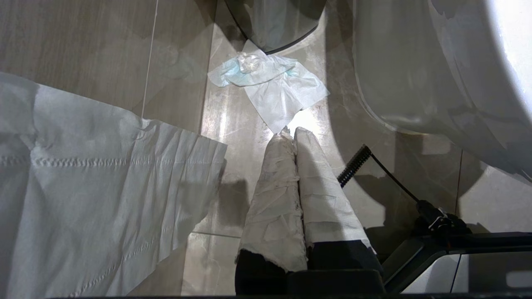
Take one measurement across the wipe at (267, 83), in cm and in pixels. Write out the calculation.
Actual span ≈ 13.5 cm
Endpoints: (252, 103), (289, 58)
Span in the image = √((289 − 252)² + (103 − 58)²) = 58 px
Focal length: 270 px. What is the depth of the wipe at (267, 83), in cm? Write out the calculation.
Depth = focal length × actual span ÷ span in the image = 270 × 13.5 ÷ 58 = 62.8 cm
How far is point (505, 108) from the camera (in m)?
0.224
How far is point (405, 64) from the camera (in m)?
0.450
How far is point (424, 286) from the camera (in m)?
0.370
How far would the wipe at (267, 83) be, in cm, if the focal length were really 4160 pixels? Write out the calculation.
Depth = focal length × actual span ÷ span in the image = 4160 × 13.5 ÷ 58 = 968.3 cm
